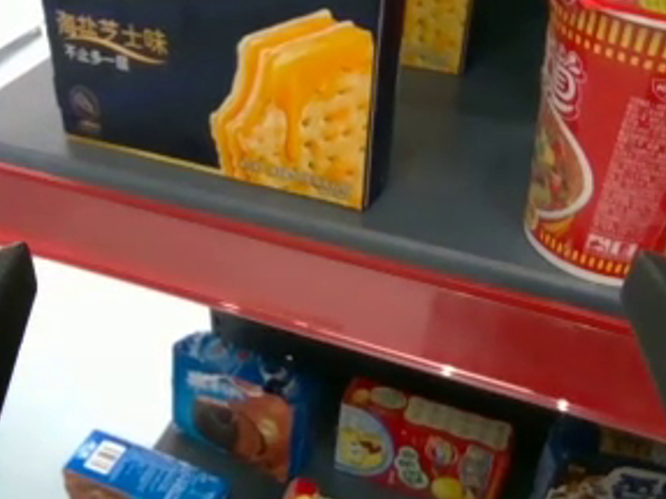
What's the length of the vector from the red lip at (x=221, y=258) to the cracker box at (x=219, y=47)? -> About 8.1 centimeters
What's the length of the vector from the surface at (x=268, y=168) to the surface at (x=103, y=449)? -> About 35.0 centimeters
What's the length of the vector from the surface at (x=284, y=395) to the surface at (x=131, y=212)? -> About 33.0 centimeters
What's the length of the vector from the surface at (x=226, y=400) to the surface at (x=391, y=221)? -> About 37.9 centimeters
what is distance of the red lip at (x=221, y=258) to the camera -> About 30.6 centimeters
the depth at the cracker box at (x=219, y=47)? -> About 28.3 centimeters
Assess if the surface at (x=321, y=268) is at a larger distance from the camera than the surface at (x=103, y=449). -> No
